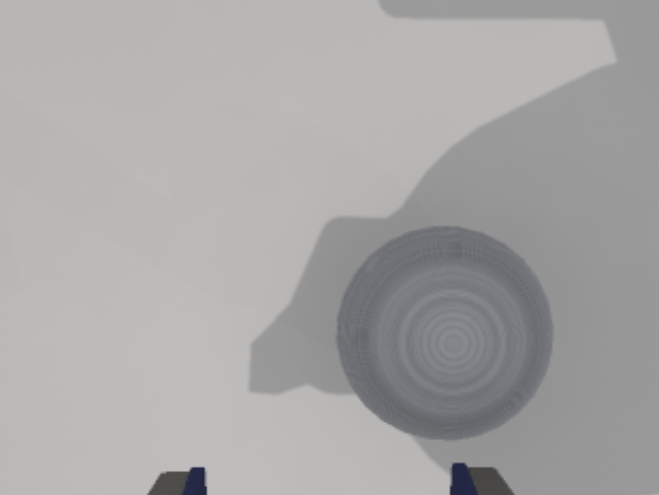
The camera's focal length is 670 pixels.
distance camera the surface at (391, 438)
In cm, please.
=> The camera is 15 cm from the surface at (391, 438).
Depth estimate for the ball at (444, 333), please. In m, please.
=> The depth is 0.11 m.
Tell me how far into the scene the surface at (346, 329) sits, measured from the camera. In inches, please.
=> Around 5 in.
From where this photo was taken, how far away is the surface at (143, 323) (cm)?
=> Estimated at 15 cm.
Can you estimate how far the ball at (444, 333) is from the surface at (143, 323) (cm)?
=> My estimate is 7 cm.
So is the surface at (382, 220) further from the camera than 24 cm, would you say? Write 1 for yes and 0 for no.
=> 0
